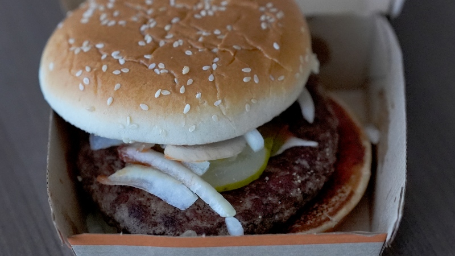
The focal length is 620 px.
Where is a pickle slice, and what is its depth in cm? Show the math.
Position in the image: (238, 168)
Endpoints: (209, 183), (269, 153)
Apparent size = √((269 − 209)² + (183 − 153)²) = 67 px
Real size ≈ 2.6 cm
Distance from the camera = focal length × real size ÷ apparent size = 620 × 2.6 ÷ 67 = 24.1 cm
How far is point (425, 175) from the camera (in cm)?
27.1
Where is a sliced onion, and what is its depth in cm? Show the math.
Position in the image: (181, 177)
Endpoints: (124, 147), (235, 210)
Apparent size = √((235 − 124)² + (210 − 147)²) = 128 px
Real size ≈ 4.8 cm
Distance from the camera = focal length × real size ÷ apparent size = 620 × 4.8 ÷ 128 = 23.2 cm
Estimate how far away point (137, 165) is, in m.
0.238
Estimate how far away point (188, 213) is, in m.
0.227
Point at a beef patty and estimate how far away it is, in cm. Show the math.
Position in the image: (248, 201)
Endpoints: (100, 208), (334, 160)
Apparent size = √((334 − 100)² + (208 − 160)²) = 239 px
Real size ≈ 9.2 cm
Distance from the camera = focal length × real size ÷ apparent size = 620 × 9.2 ÷ 239 = 23.9 cm
